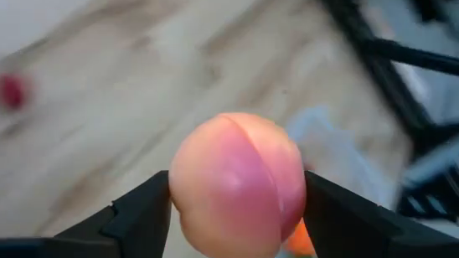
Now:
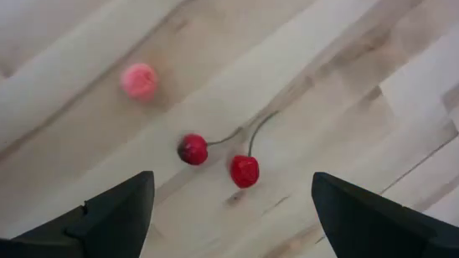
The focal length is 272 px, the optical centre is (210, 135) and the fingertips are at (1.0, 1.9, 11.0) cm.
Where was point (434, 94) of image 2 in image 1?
[193, 43]
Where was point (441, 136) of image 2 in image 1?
[209, 74]
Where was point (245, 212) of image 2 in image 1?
[29, 145]
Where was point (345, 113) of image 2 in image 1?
[121, 53]
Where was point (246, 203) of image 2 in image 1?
[28, 135]
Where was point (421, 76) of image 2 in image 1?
[180, 30]
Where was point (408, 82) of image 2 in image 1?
[170, 33]
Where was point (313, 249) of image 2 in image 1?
[116, 186]
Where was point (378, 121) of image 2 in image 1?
[152, 61]
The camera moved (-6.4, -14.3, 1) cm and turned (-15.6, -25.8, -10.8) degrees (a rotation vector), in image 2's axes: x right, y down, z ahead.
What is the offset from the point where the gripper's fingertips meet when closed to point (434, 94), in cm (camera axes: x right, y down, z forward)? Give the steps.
In image 1: (193, 43)
Lens distortion: small
Without the rotation = (193, 43) rotated by (15.6, 25.8, 10.8) degrees = (361, -55)
Parallax in y = -55 − 94 = -149 px
Pixels from centre = -55 − 135 = -190 px
Depth = (focal length × move down − pixels from centre × move ahead) / parallax = (272 × (-14.3) − (-190) × 1) / (-149) = (-3889.6 − (-190)) / (-149) = -3699.6 / (-149) = 24.8 cm
Right of the camera ≈ 20.7 cm
Down from the camera ≈ -3.8 cm
From the fingertips = (right, down, depth) − fingertips = (20.7, -3.8, 24.8) − (1.0, 1.9, 11.0) = (19.7, -5.7, 13.8) cm
Would closing now pinch that exact spot? no
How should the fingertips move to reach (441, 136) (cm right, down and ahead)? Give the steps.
In image 1: (209, 74)
Lens distortion: small
Without the rotation = (209, 74) rotated by (15.6, 25.8, 10.8) degrees = (372, -11)
Parallax in y = -11 − 136 = -147 px
Pixels from centre = -11 − 135 = -146 px
Depth = (focal length × move down − pixels from centre × move ahead) / parallax = (272 × (-14.3) − (-146) × 1) / (-147) = (-3889.6 − (-146)) / (-147) = -3743.6 / (-147) = 25.5 cm
Right of the camera ≈ 22.1 cm
Down from the camera ≈ 0.0 cm
From the fingertips = (right, down, depth) − fingertips = (22.1, 0.0, 25.5) − (1.0, 1.9, 11.0) = (21.1, -1.9, 14.5) cm
Would closing now pinch that exact spot? no
